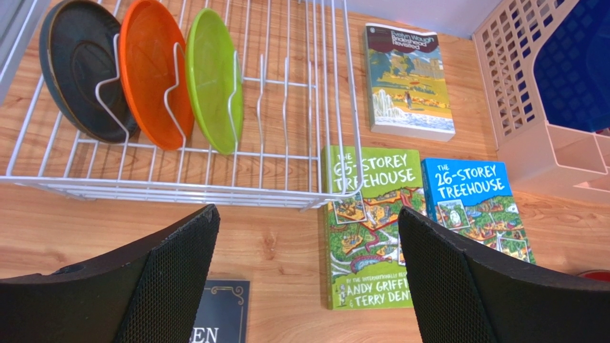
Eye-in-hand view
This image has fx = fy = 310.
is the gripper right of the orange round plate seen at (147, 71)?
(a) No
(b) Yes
b
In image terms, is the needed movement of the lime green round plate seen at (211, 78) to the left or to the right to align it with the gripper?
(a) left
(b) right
b
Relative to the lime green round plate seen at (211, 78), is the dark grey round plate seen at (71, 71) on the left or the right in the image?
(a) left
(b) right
a
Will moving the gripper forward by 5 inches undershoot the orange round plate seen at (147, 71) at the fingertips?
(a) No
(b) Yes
b
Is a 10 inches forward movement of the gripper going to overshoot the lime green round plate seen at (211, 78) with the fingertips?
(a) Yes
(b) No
a
